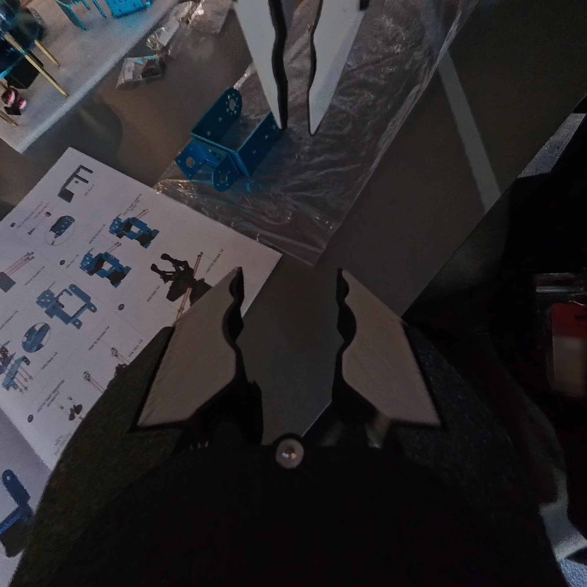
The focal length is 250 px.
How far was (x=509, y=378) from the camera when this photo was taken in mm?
254

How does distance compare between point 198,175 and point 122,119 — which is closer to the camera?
point 198,175

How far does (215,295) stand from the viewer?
4.23 inches

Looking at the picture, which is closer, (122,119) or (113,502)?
(113,502)

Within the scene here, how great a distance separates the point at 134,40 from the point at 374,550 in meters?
0.49

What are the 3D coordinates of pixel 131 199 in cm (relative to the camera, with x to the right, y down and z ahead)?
(-15.3, -8.9, 23.3)

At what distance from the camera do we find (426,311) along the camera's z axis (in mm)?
275

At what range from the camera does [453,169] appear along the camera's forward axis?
0.18 m

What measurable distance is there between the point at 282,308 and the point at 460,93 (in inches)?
8.89

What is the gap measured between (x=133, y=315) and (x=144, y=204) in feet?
0.35

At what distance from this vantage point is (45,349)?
0.20m

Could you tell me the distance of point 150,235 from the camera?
0.709 ft

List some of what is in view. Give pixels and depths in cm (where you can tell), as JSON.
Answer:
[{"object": "clear plastic bag", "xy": [317, 190]}, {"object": "printed assembly sheet", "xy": [95, 286], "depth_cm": 21.0}, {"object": "loose blue bracket", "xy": [18, 490], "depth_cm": 16.4}]

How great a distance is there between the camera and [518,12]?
212 mm

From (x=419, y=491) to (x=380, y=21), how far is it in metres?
0.36

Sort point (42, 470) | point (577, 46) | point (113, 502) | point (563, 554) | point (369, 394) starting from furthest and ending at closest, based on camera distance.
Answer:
point (563, 554) → point (577, 46) → point (42, 470) → point (369, 394) → point (113, 502)

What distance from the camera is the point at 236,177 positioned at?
21.3 centimetres

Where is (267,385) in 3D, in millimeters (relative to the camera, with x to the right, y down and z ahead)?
(-17, 60, 161)
